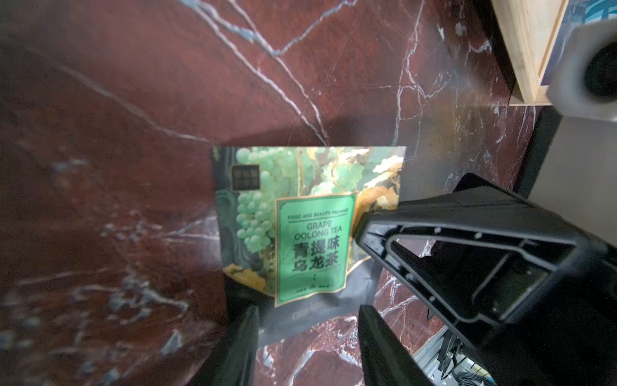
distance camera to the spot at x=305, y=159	0.084 m
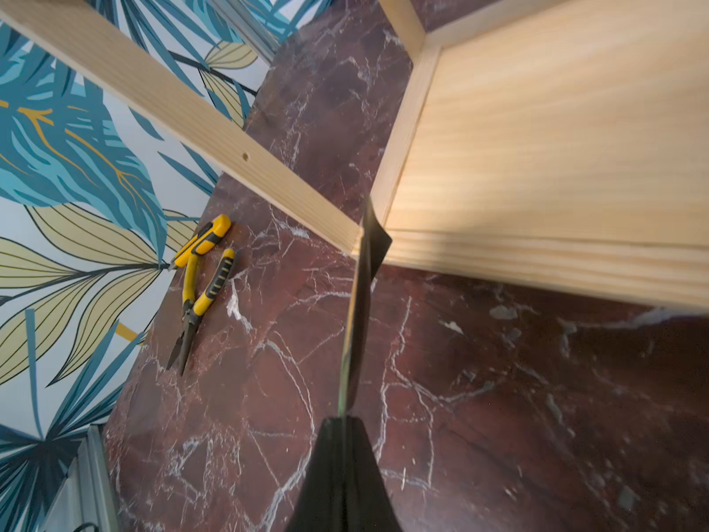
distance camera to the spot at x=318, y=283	0.257 m
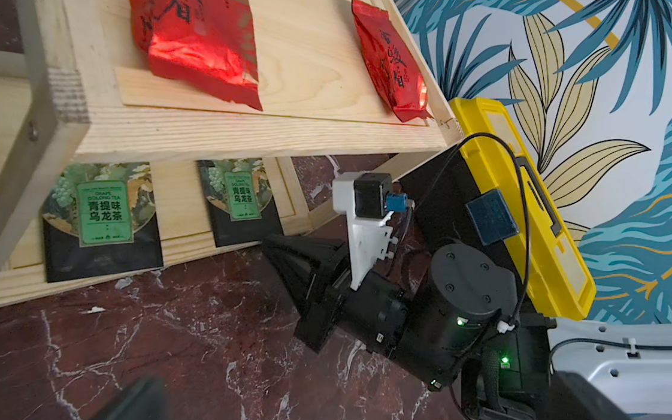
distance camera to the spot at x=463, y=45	0.808 m
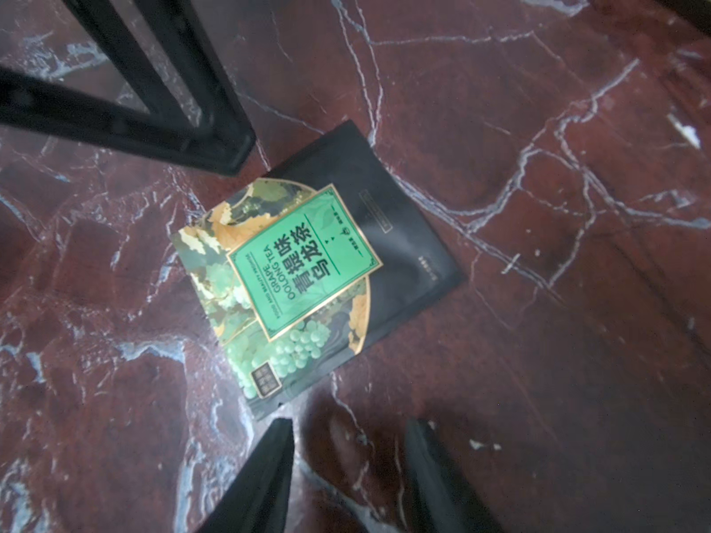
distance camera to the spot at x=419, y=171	0.123 m
